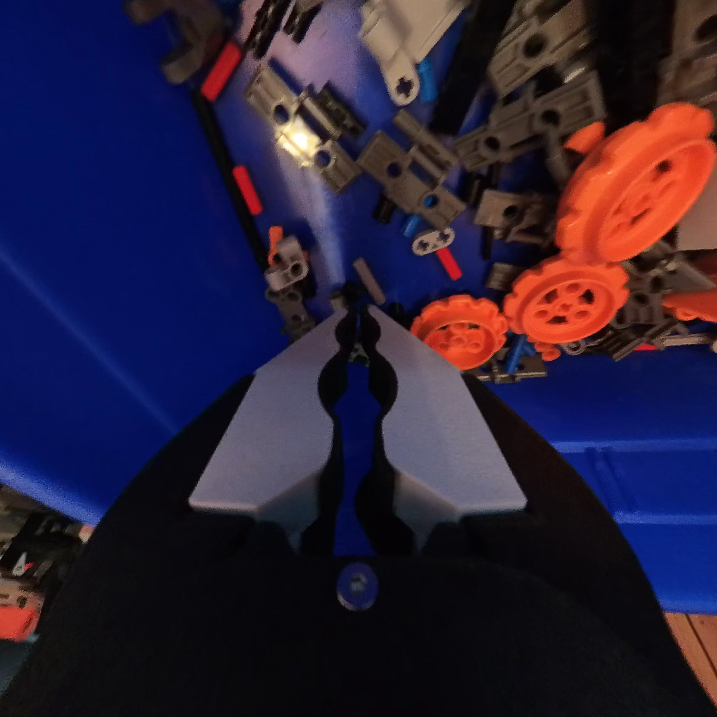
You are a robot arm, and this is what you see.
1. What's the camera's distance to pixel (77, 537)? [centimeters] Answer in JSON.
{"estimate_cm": 317.6}
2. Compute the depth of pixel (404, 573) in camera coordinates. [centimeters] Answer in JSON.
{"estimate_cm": 5.2}
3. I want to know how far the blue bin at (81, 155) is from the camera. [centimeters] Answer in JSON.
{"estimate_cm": 6.9}
